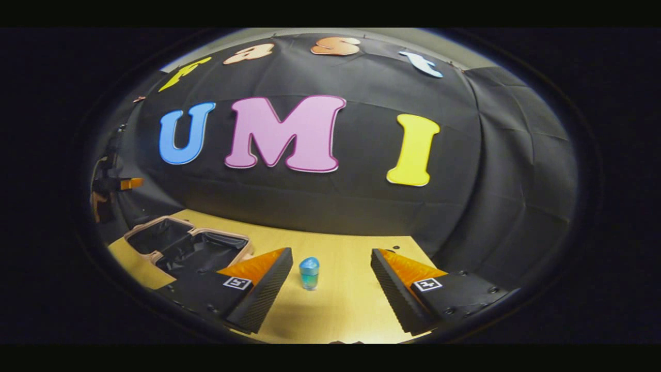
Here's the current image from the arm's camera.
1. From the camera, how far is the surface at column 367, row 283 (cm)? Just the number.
37.9
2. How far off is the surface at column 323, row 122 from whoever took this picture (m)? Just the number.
0.452
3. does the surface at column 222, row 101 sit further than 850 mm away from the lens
No.
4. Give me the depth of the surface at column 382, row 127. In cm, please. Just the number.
46.8
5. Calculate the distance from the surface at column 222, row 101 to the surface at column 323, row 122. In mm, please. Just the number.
378
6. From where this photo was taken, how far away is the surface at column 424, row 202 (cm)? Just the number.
57.5
